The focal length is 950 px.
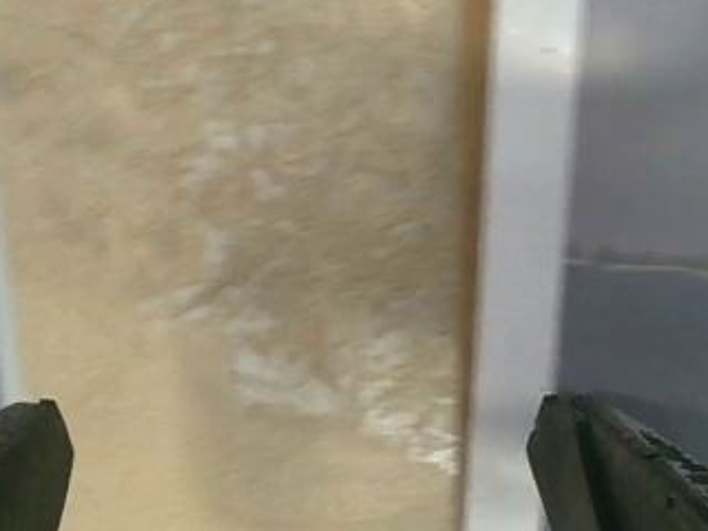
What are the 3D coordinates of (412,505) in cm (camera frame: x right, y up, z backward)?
(1.1, -4.4, -17.3)

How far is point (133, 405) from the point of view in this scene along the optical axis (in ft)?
0.63

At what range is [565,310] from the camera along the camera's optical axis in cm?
15.3

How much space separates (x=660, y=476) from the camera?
0.11 meters

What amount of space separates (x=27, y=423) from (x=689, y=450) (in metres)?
0.10

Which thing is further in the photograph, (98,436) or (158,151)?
(98,436)

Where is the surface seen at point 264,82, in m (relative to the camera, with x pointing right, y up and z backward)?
(-0.015, 0.031, -0.162)

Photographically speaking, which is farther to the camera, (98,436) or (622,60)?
(98,436)

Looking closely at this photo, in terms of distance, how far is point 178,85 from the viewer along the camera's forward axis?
16.9 centimetres

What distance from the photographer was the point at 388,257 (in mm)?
162

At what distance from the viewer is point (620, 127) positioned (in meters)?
0.14

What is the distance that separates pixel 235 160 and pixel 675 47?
0.248ft

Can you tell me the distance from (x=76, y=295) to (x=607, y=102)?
10.9 cm

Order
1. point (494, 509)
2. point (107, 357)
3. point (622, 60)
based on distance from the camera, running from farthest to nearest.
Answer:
1. point (107, 357)
2. point (494, 509)
3. point (622, 60)

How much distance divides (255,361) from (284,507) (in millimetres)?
30

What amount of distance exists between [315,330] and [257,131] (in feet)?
0.12

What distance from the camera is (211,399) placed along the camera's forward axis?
184mm

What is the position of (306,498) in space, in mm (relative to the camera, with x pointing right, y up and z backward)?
(-9, -44, -181)

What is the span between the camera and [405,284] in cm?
16.2

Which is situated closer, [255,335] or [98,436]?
[255,335]

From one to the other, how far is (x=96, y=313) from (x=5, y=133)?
39mm

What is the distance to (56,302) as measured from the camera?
0.631ft

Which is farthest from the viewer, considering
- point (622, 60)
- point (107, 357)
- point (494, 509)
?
point (107, 357)
